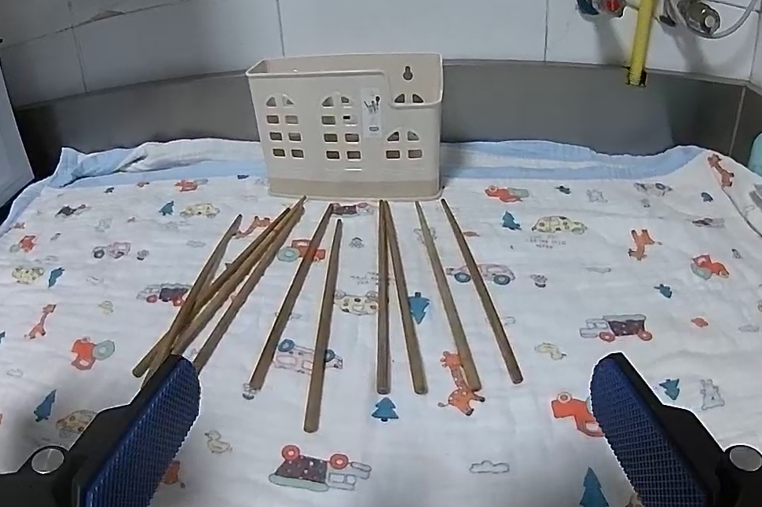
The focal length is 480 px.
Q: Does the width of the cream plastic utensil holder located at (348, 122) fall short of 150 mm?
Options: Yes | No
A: No
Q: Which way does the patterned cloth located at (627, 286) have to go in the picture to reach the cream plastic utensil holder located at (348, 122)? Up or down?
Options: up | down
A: up
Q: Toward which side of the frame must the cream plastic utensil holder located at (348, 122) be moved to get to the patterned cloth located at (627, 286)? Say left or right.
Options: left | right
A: right
